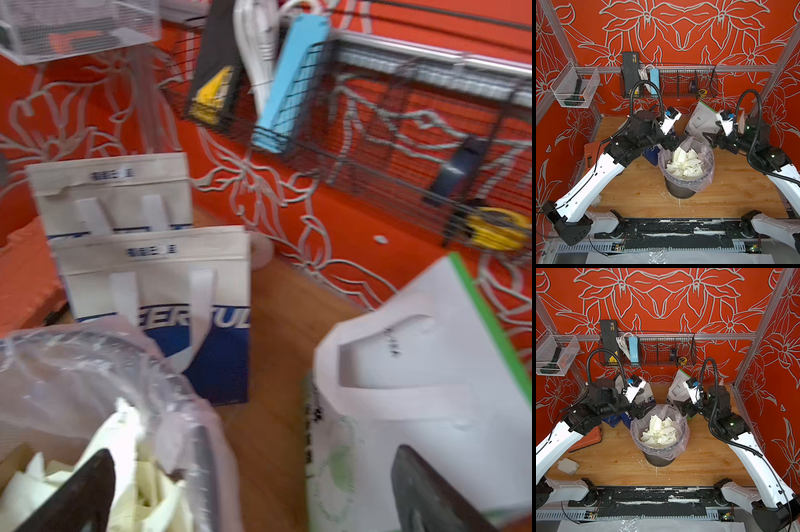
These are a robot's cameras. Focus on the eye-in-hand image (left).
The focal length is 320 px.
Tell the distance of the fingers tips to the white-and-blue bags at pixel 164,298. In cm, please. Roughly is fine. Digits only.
30
